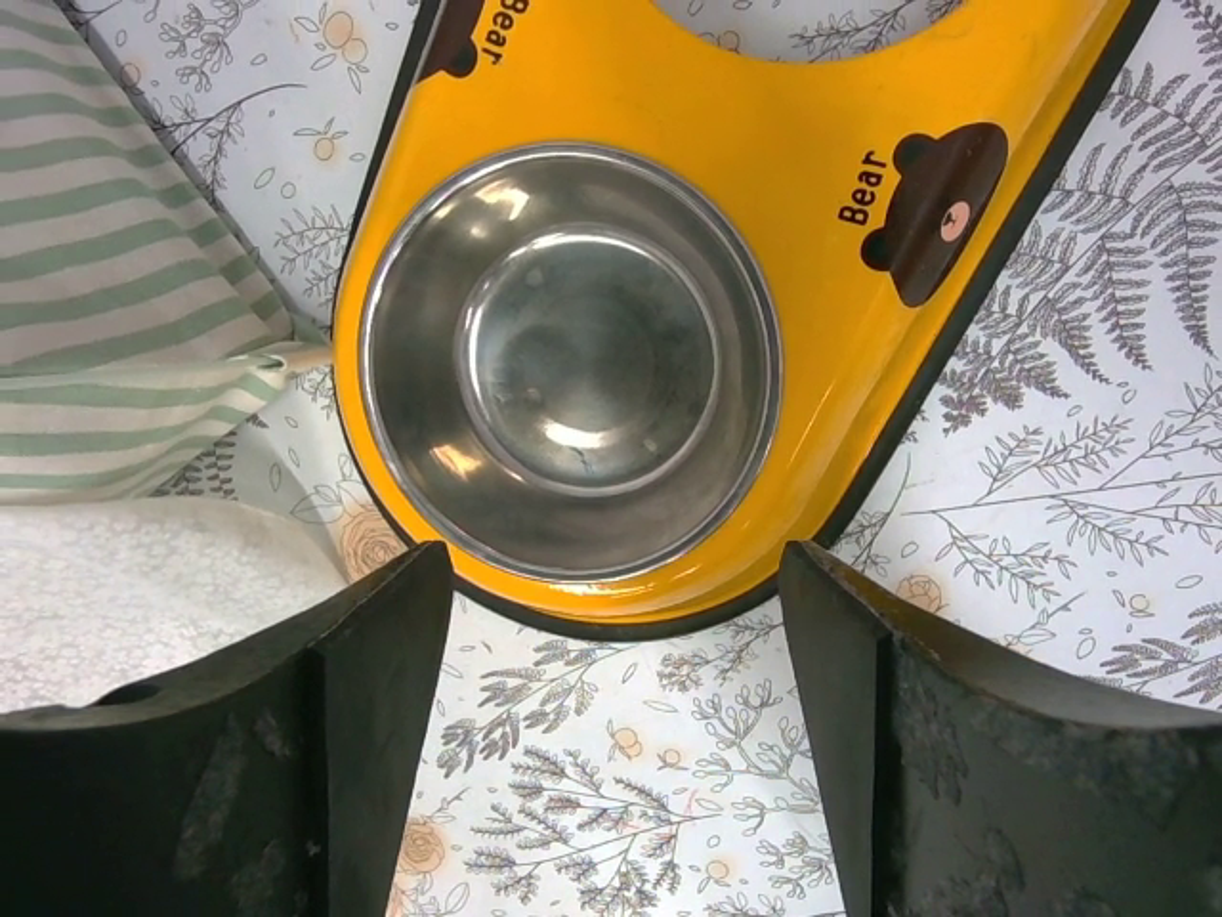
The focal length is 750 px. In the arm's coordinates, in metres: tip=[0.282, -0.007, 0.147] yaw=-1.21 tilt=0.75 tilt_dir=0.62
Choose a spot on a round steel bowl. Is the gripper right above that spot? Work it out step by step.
Round steel bowl: pixel (569, 344)
Going straight down, the gripper lands at: (691, 473)
Gap right in the picture ≈ -0.048 m
Gap up in the picture ≈ 0.044 m
Picture right, in the arm's axes = (cos(yaw), sin(yaw)) = (cos(-1.21), sin(-1.21)) = (0.353, -0.936)
Picture up, in the arm's axes = (-sin(yaw), cos(yaw)) = (0.936, 0.353)
Move = gap right × picture right + gap up × picture up = -0.048 × (0.353, -0.936) + 0.044 × (0.936, 0.353) = (0.024, 0.060) m
New position = tip + move = (0.282, -0.007) + (0.024, 0.060) = (0.306, 0.053) m
Length of the move = √(0.024² + 0.060²) = 0.065 m
Lined up (within 0.02 m)? 0.065 ≥ 0.02, so no
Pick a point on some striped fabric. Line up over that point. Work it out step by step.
Striped fabric: pixel (146, 333)
Going straight down, the gripper lands at: (691, 473)
Gap right in the picture ≈ -0.164 m
Gap up in the picture ≈ 0.049 m
Picture right, in the arm's axes = (cos(yaw), sin(yaw)) = (cos(-1.21), sin(-1.21)) = (0.353, -0.936)
Picture up, in the arm's axes = (-sin(yaw), cos(yaw)) = (0.936, 0.353)
Move = gap right × picture right + gap up × picture up = -0.164 × (0.353, -0.936) + 0.049 × (0.936, 0.353) = (-0.012, 0.171) m
New position = tip + move = (0.282, -0.007) + (-0.012, 0.171) = (0.270, 0.164) m
Length of the move = √((-0.012)² + 0.171²) = 0.171 m
Lined up to begin with (within 0.02 m)? 0.171 ≥ 0.02, so no
